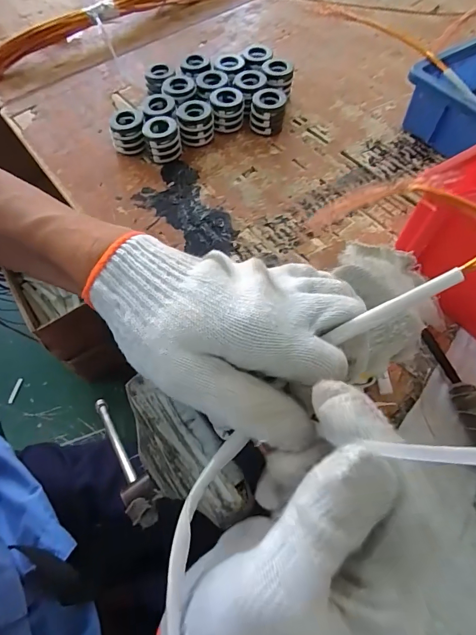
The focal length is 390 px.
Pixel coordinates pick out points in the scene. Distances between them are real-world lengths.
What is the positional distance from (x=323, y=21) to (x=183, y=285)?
755 millimetres

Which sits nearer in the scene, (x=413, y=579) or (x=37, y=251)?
(x=413, y=579)

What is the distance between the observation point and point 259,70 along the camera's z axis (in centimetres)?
57.4

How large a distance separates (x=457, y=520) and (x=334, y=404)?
0.248m

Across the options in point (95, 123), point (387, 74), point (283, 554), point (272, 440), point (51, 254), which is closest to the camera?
point (283, 554)

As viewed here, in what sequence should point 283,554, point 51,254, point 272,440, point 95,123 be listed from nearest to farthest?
point 283,554, point 272,440, point 51,254, point 95,123

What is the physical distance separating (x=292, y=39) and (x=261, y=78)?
22.0cm

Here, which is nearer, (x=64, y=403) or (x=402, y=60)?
(x=402, y=60)

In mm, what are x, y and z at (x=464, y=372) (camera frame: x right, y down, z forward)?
(213, 52, 399)

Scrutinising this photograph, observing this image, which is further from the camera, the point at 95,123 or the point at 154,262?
the point at 95,123

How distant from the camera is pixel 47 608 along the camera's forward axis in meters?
0.354

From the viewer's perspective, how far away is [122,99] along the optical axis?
0.610m

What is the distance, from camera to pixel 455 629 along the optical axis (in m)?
0.302

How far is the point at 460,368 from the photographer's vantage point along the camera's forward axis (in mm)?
401

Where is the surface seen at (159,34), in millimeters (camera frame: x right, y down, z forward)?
(-156, -551, 728)

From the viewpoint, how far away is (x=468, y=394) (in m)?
0.371

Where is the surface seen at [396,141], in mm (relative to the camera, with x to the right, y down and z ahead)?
(221, -253, 576)

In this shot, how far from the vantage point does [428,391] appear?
0.389 meters

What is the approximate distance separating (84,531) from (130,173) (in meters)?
0.443

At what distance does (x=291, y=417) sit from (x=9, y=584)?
28.5cm

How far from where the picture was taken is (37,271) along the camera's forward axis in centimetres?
23.5

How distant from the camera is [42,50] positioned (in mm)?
647

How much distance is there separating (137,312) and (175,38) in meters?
0.719
